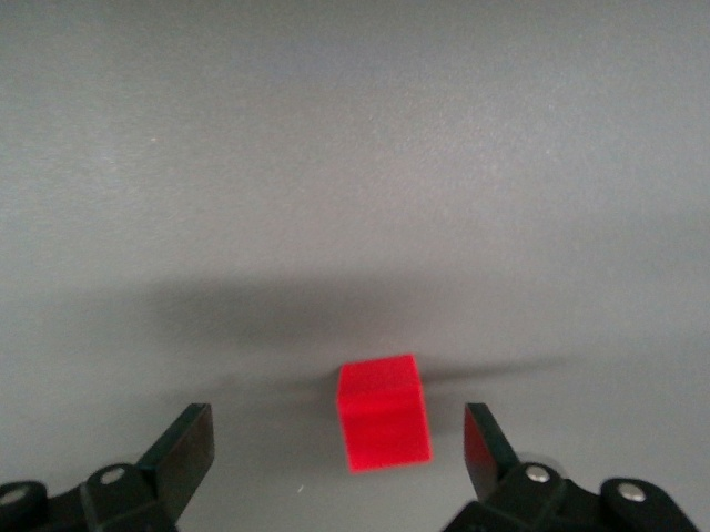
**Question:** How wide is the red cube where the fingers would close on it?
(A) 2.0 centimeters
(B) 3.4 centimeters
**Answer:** (B)

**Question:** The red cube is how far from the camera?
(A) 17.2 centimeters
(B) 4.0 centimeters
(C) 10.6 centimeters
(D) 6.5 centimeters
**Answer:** (A)

